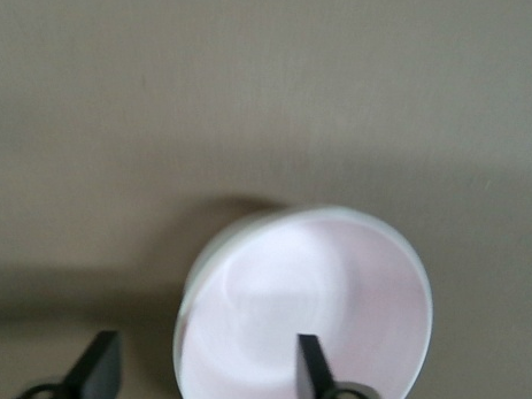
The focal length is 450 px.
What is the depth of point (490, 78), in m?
0.246
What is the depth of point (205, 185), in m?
0.215
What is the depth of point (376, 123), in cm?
23.2
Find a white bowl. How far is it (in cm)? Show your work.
Pixel: (330, 273)
Edge pixels: (178, 383), (421, 264)
Span in pixels = √((421 - 178)² + (383 - 264)²) = 271 px
True span ≈ 12.6 cm
Distance = focal length × true span / span in pixels = 450 × 12.6 / 271 = 20.9 cm
